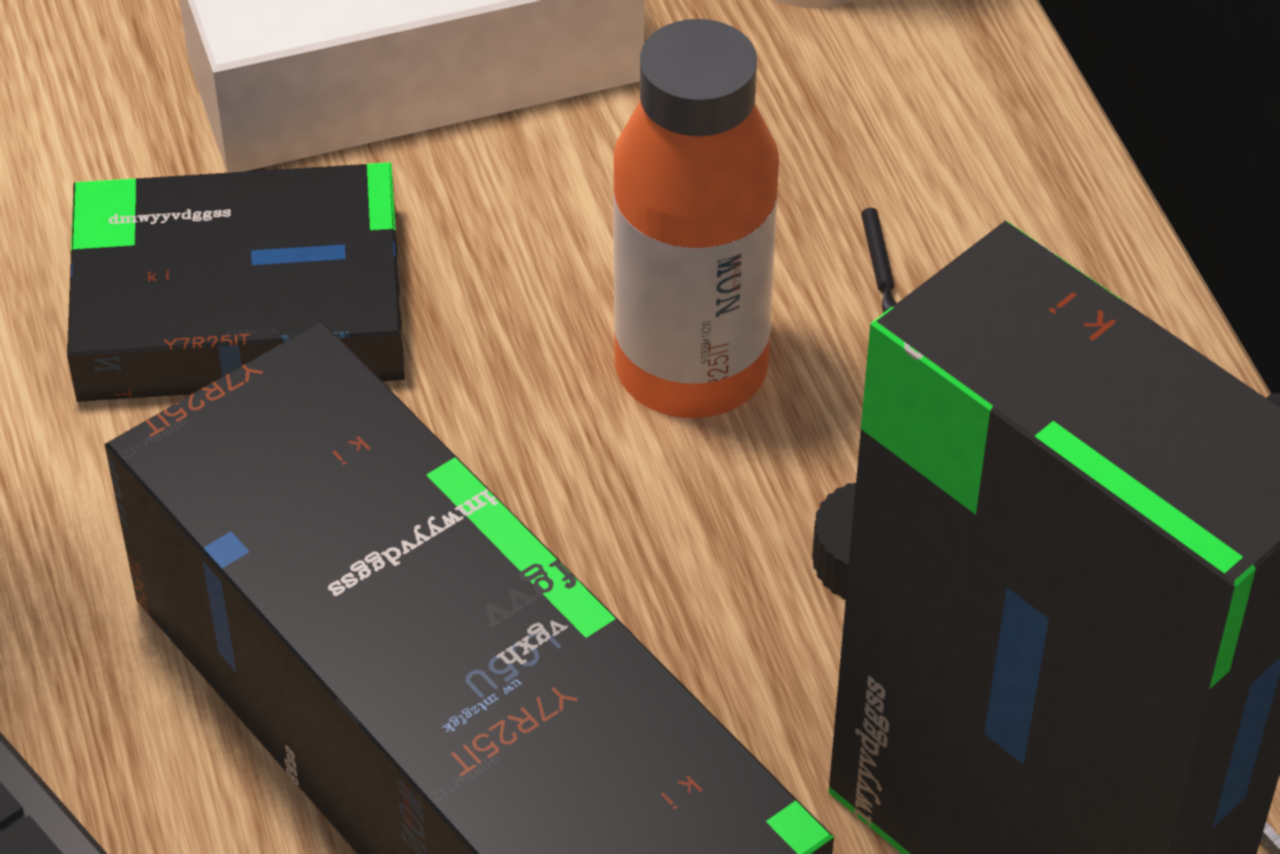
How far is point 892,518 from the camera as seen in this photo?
683 millimetres

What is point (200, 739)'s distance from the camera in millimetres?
793

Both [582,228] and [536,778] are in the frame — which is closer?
[536,778]

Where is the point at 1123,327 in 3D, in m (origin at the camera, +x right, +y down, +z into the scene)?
(0.101, -0.021, 0.644)

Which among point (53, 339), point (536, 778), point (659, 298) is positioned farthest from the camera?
point (53, 339)

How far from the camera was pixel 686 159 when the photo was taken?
79.3 cm

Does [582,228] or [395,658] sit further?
[582,228]

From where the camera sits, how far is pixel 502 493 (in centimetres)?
84.5

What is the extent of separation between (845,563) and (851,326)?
9.9 centimetres

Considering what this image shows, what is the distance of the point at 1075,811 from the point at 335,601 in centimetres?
18.2

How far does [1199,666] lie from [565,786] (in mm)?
156

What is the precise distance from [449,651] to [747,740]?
0.10 metres

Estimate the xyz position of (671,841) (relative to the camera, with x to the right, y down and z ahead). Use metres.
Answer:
(0.007, 0.093, 0.695)

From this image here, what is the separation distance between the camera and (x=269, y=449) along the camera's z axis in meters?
0.77

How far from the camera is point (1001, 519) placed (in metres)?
0.65

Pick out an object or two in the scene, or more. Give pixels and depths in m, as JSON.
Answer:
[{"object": "box", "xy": [228, 274], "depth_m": 0.869}]

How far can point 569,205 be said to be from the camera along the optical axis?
0.92 metres

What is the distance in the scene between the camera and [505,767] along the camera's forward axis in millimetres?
707
